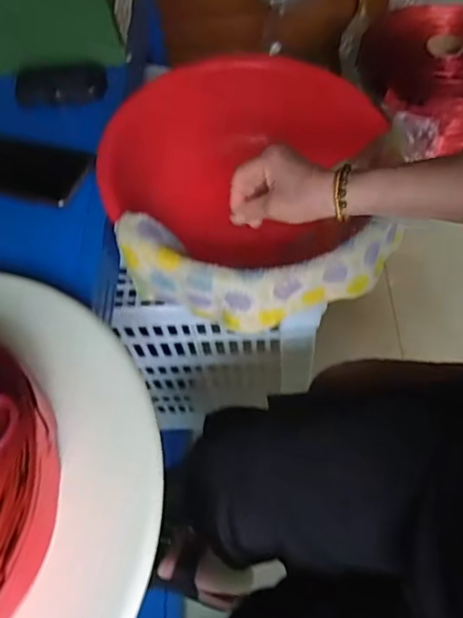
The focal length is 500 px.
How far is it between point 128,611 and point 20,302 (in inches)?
10.59

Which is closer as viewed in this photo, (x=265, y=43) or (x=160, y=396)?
(x=160, y=396)

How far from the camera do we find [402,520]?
43.8 centimetres

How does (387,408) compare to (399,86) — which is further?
(399,86)

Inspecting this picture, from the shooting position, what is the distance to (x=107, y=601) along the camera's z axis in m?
0.341

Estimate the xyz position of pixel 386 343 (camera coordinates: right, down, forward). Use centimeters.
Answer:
(39.9, 8.9, 128.3)

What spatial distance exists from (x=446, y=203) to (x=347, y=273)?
0.392 feet

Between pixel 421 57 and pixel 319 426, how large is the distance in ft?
3.143

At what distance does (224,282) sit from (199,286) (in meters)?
0.028

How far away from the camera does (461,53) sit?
1062mm

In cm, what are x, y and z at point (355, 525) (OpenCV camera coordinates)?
(11.4, 19.8, 45.1)

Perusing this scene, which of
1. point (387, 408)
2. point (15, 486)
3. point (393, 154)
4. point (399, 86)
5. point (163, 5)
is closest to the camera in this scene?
point (15, 486)

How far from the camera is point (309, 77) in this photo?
0.629m

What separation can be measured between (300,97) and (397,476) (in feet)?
1.541

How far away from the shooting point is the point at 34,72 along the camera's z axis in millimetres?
619

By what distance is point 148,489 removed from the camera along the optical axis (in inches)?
14.92

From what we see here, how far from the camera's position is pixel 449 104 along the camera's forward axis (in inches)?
40.16

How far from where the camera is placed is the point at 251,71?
2.088 ft

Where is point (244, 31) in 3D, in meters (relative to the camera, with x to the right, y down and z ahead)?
(0.042, -0.856, 1.584)

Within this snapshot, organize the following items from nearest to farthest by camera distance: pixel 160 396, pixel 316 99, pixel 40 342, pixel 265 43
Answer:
1. pixel 40 342
2. pixel 316 99
3. pixel 160 396
4. pixel 265 43

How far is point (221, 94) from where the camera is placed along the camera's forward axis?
64.3 centimetres

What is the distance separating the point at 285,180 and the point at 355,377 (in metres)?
0.229

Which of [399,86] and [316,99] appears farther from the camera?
[399,86]
